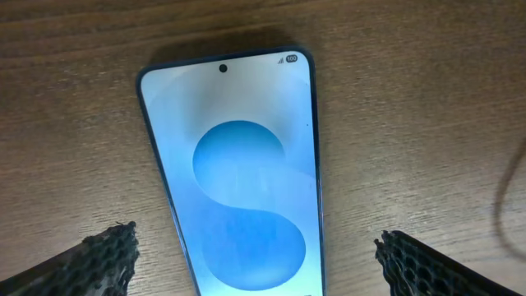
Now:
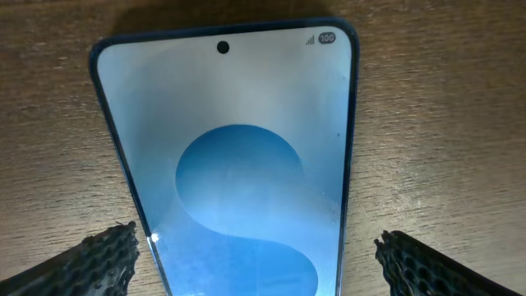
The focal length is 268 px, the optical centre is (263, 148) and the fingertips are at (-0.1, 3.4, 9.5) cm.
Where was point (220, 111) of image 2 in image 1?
[223, 111]
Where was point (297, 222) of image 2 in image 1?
[284, 195]
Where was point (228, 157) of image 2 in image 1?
[230, 144]
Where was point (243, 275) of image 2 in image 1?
[246, 242]
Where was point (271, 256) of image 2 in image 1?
[267, 224]
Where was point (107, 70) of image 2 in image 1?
[147, 87]
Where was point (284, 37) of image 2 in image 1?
[263, 59]
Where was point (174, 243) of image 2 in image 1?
[192, 216]
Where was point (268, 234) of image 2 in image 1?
[263, 205]
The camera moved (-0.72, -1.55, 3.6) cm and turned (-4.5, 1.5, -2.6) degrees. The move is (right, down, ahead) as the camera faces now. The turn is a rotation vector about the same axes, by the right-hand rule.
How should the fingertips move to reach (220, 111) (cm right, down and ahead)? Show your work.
Same point in image 1: (223, 111)
Lens distortion: small
Without the rotation = (223, 111) rotated by (4.5, -1.5, 2.6) degrees = (217, 87)
Shift in y = 87 - 111 = -24 px
Pixels from centre = 87 - 148 = -61 px
Depth = (focal length * move down - pixels from centre * move ahead) / shift = (268 * (-1.55) - (-61) * 3.6) / (-24) = (-415.4 - (-219.6)) / (-24) = -195.8 / (-24) = 8.2 cm
Right of the camera = (x - centre x) * depth / focal length = (220 - 263) * 8.2 / 268 = -1.3 cm
Down from the camera = (y - centre y) * depth / focal length = (111 - 148) * 8.2 / 268 = -1.1 cm
Offset = (right, down, depth) - fingertips = (-1.3, -1.1, 8.2) - (-0.1, 3.4, 9.5) = (-1.2, -4.5, -1.3) cm
Between the fingers? no
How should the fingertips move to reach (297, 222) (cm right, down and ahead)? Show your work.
Same point in image 1: (284, 195)
Lens distortion: small
Without the rotation = (284, 195) rotated by (4.5, -1.5, 2.6) degrees = (275, 174)
Shift in y = 174 - 222 = -48 px
Pixels from centre = 174 - 148 = 26 px
Depth = (focal length * move down - pixels from centre * move ahead) / shift = (268 * (-1.55) - 26 * 3.6) / (-48) = (-415.4 - 93.6) / (-48) = -509 / (-48) = 10.6 cm
Right of the camera = (x - centre x) * depth / focal length = (297 - 263) * 10.6 / 268 = 1.3 cm
Down from the camera = (y - centre y) * depth / focal length = (222 - 148) * 10.6 / 268 = 2.9 cm
Offset = (right, down, depth) - fingertips = (1.3, 2.9, 10.6) - (-0.1, 3.4, 9.5) = (1.4, -0.5, 1.1) cm
Between the fingers? maybe
